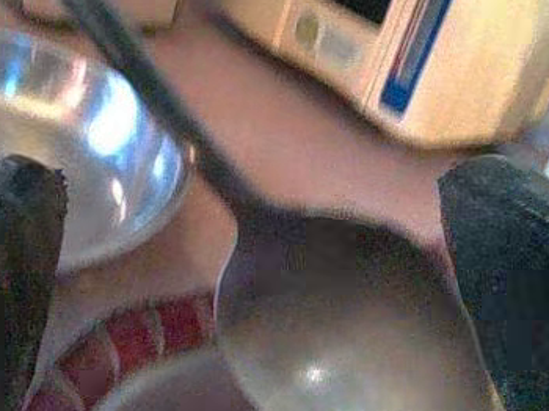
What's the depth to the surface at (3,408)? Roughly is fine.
0.07 meters
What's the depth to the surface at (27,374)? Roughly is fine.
0.08 meters
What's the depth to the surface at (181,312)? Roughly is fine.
0.22 meters
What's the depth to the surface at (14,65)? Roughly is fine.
0.28 meters
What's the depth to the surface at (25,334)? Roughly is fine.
0.08 meters
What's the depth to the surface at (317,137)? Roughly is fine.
0.36 meters
